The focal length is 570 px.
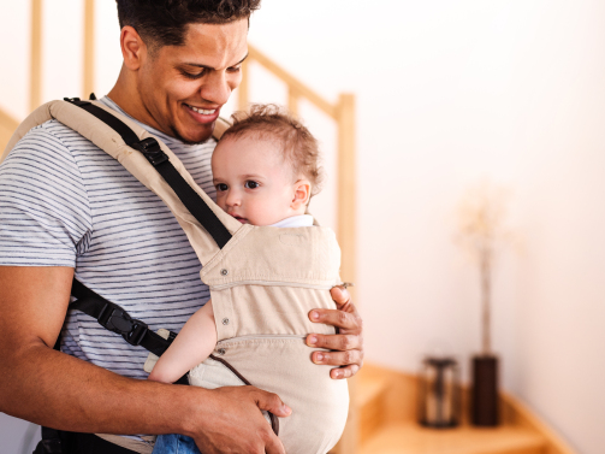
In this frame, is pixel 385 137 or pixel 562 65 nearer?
pixel 562 65

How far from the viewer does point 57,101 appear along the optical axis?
1000 mm

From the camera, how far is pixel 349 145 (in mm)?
2548

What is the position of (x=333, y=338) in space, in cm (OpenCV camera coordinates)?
(5, 19, 95)

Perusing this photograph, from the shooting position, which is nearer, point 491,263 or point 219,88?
point 219,88

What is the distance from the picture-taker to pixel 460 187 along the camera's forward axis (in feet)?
12.7

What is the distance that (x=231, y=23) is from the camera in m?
1.08

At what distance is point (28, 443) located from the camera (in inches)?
86.8

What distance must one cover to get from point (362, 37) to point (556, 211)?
66.6 inches

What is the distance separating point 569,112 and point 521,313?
1.33 meters

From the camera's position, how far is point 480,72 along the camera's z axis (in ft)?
12.9

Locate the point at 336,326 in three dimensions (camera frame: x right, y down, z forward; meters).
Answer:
(0.06, 0.17, 0.99)

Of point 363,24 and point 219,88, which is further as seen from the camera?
point 363,24

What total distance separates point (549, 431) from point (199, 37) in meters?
3.11

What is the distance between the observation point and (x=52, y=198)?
87cm

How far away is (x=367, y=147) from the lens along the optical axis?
12.6 feet

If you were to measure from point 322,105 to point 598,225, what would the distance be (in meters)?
1.48

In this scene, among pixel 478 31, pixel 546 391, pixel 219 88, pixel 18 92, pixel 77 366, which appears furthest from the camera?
pixel 478 31

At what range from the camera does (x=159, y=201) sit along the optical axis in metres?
1.00

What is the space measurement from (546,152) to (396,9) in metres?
1.40

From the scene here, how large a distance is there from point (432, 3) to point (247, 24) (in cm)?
317

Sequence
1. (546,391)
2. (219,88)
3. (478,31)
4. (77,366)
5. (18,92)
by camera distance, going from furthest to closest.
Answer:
(478,31) → (546,391) → (18,92) → (219,88) → (77,366)

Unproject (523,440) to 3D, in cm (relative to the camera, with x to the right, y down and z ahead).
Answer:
(125, 121, 326)
